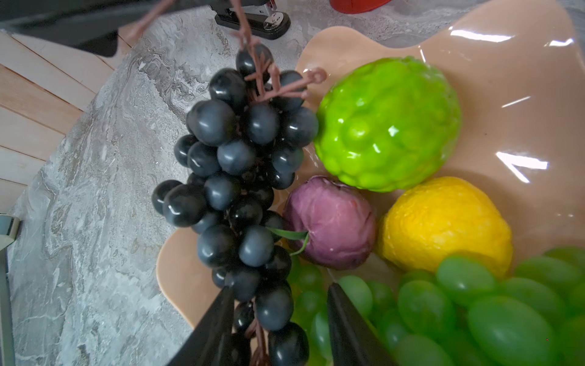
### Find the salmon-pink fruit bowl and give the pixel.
(506, 95)

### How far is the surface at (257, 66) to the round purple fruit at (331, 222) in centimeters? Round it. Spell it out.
Eight centimetres

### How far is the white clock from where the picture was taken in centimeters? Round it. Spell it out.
Not in frame

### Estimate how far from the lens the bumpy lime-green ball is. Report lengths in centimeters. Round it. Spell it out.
Nine centimetres

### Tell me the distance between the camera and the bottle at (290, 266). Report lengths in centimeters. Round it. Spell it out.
No bottle in view

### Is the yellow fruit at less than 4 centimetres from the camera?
No

